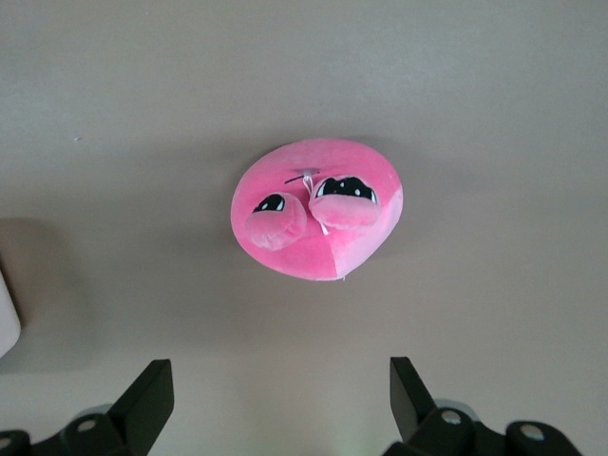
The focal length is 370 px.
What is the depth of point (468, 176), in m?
0.45
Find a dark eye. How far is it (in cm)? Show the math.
Pixel: (349, 185)
Opposite edges: (321, 185), (372, 190)
Size in pixels = √((372 − 321)² + (190 − 185)²) = 51 px
Physical size ≈ 4.3 cm
Depth = focal length × physical size / size in pixels = 370 × 4.3 / 51 = 31.2 cm
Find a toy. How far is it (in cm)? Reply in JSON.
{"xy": [317, 203], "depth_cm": 29.8}
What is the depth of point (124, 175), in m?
0.47
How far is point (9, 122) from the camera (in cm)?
45.7
